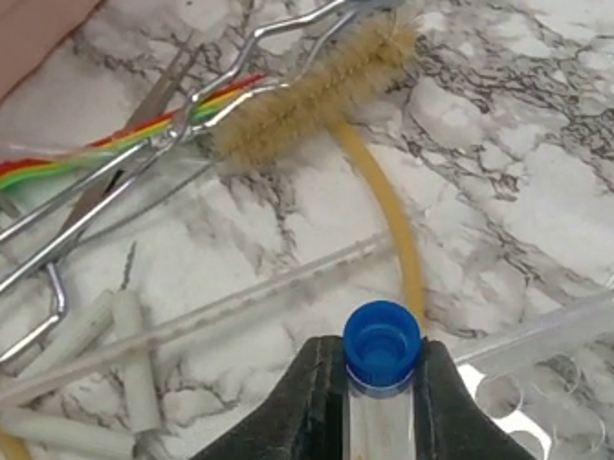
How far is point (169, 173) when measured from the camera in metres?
0.349

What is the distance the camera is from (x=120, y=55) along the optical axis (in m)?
0.386

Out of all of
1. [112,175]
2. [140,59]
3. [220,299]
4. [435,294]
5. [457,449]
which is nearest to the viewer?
[457,449]

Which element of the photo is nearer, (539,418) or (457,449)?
(457,449)

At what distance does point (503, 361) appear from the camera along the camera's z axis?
273 mm

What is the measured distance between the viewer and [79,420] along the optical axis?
1.025 feet

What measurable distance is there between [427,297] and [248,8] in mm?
168

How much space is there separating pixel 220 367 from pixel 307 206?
72 millimetres

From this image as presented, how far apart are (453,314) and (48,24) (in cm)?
22.8

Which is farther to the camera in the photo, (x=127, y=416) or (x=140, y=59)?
(x=140, y=59)

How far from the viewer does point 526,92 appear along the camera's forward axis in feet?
1.049

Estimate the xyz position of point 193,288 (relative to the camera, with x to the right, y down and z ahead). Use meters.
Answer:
(-0.044, 0.024, 0.324)

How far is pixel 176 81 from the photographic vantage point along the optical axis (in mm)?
371

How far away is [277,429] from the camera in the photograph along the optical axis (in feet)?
0.325

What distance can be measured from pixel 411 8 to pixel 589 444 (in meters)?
0.202

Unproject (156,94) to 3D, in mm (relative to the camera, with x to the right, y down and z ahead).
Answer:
(-64, -59, 361)

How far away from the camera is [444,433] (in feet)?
0.307

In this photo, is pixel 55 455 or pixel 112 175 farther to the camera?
pixel 112 175

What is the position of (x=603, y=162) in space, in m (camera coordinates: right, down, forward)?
(0.115, -0.026, 0.297)

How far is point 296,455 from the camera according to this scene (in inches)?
3.56

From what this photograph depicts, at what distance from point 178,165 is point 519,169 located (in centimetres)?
14.4

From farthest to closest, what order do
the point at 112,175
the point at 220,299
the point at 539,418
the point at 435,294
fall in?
the point at 112,175, the point at 220,299, the point at 435,294, the point at 539,418

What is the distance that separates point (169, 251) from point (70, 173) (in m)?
0.062
